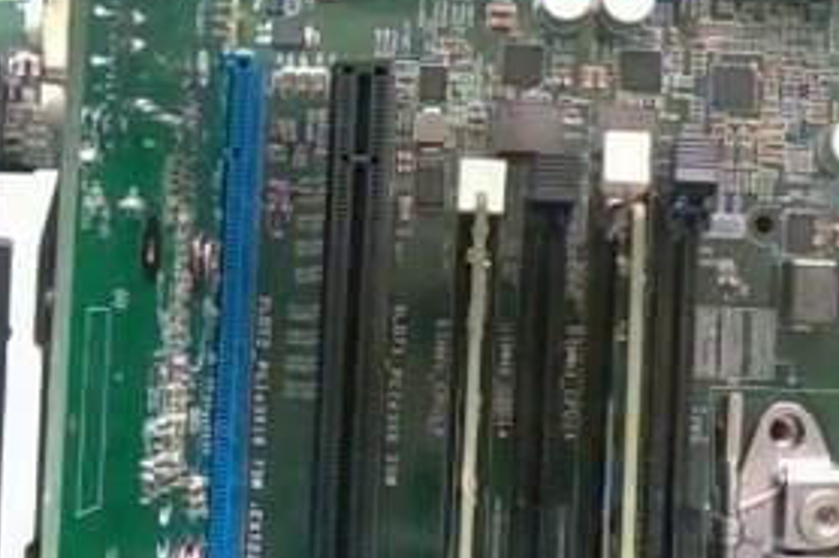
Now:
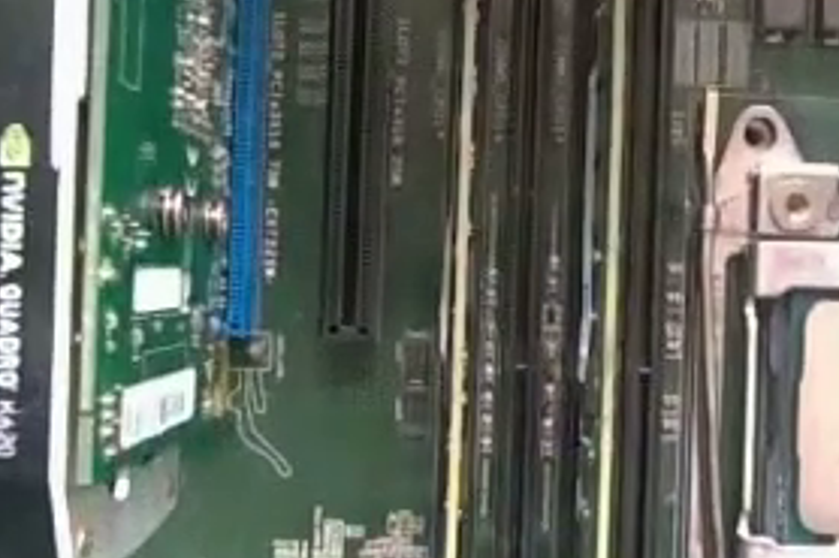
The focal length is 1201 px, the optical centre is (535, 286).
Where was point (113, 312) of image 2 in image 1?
out of view
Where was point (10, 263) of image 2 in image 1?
out of view
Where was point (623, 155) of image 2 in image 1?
[638, 460]
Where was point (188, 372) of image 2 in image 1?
out of view
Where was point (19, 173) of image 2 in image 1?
out of view
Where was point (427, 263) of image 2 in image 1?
out of view
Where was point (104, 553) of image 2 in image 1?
out of view
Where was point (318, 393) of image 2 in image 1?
out of view
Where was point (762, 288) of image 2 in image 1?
out of view
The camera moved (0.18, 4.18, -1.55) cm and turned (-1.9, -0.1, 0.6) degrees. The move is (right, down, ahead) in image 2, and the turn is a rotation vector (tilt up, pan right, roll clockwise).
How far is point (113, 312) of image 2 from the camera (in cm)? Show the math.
Match in image 1: out of view, so can't triangulate
Depth: about 13.5 cm
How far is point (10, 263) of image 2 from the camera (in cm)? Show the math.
Match in image 1: out of view, so can't triangulate
Depth: about 13.0 cm
